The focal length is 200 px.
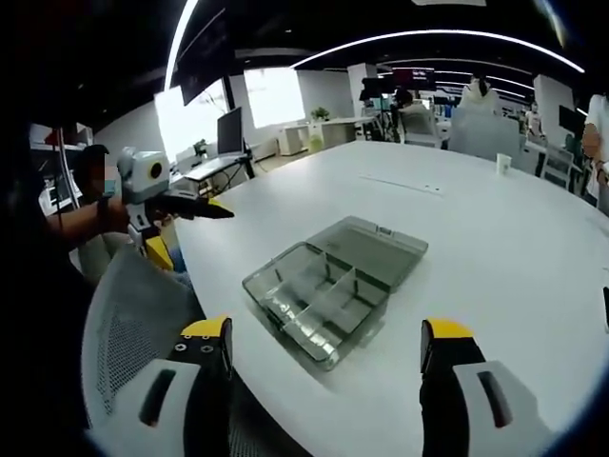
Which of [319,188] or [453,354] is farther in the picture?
[319,188]

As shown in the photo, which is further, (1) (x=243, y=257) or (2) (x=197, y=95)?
(2) (x=197, y=95)

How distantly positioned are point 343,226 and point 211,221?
0.43 meters

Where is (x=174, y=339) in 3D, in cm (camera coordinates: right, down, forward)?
(-19.5, 14.5, 18.5)

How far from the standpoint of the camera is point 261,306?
8.71 inches

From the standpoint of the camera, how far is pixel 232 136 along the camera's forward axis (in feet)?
2.81

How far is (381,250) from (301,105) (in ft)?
18.78

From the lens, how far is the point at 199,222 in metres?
0.58

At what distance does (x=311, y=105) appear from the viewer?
4939 mm

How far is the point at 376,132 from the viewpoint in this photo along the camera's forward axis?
409.0cm

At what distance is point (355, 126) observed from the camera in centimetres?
433.6

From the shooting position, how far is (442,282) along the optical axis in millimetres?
249

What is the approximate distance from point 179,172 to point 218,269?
2.64 m

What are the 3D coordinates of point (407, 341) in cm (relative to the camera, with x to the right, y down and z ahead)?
(10.2, 12.9, 19.2)

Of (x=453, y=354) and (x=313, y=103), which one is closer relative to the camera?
(x=453, y=354)

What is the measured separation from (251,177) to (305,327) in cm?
101.8

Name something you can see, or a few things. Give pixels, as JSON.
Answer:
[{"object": "open box", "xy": [333, 286]}]

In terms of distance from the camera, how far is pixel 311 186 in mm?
649
